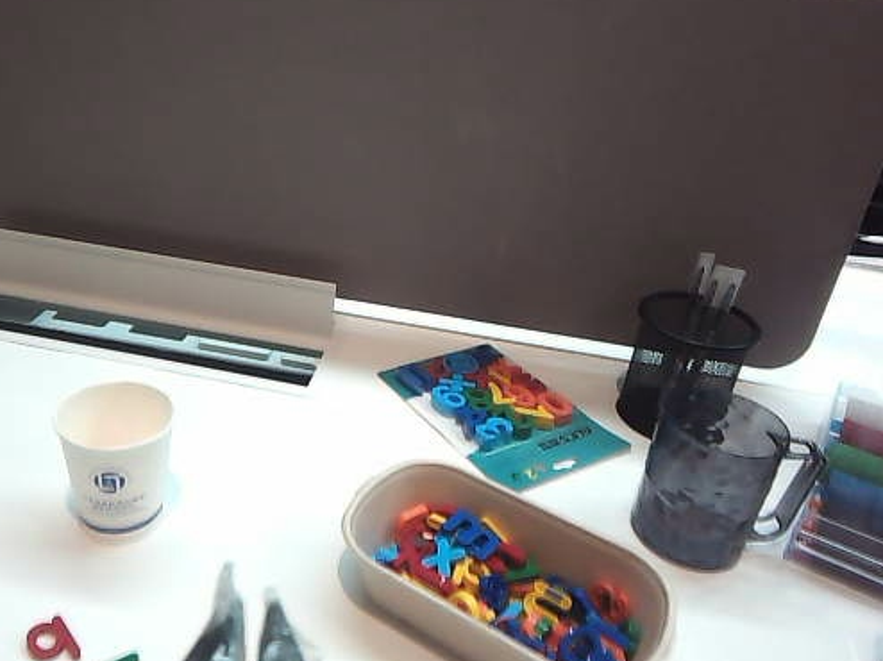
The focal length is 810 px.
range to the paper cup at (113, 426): 21.3 inches.
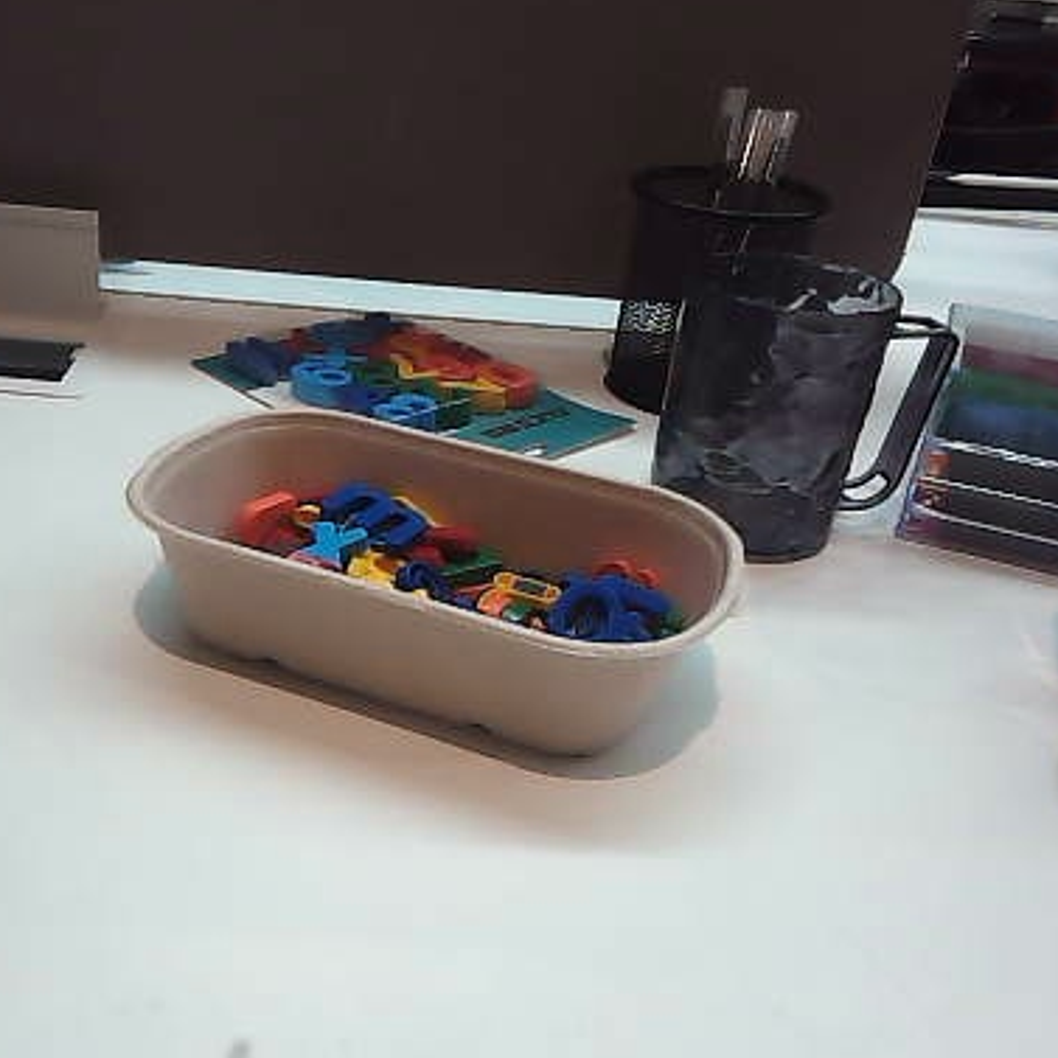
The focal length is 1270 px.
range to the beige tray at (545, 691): 13.7 inches.
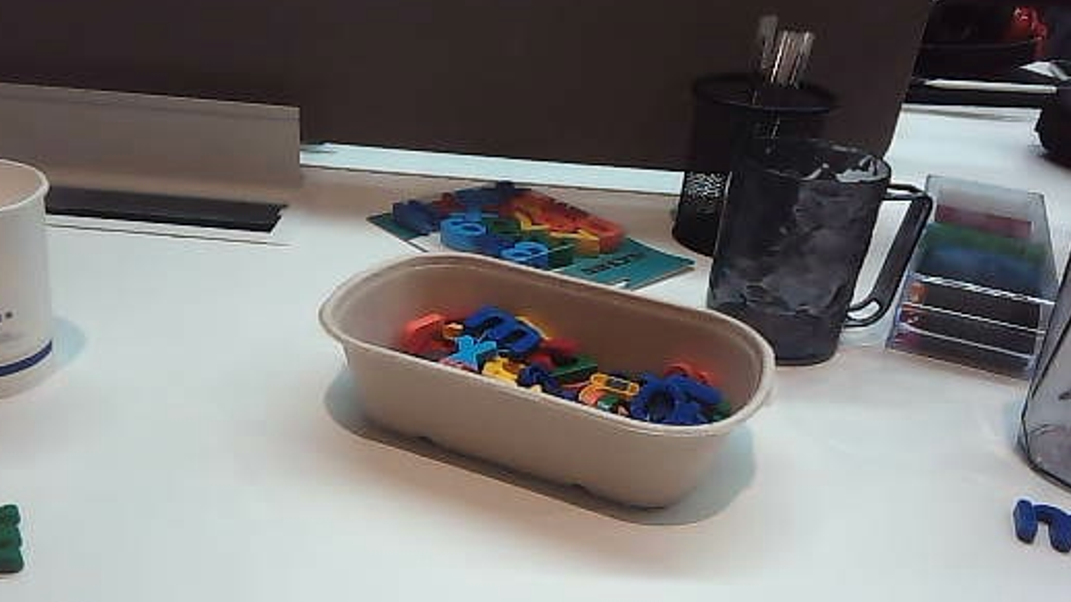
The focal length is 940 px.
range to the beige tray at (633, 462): 13.7 inches.
